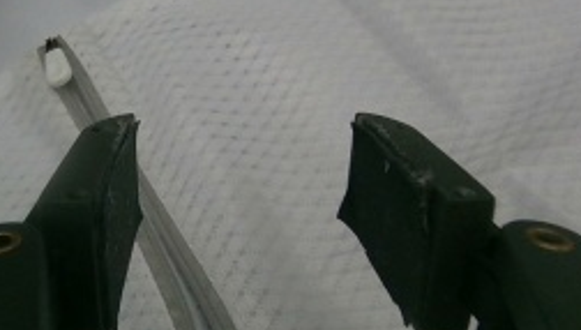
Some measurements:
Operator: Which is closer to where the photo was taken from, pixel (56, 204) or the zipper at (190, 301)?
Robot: pixel (56, 204)
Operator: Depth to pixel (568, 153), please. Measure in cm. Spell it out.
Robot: eighteen centimetres
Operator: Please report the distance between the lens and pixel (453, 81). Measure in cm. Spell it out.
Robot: nineteen centimetres
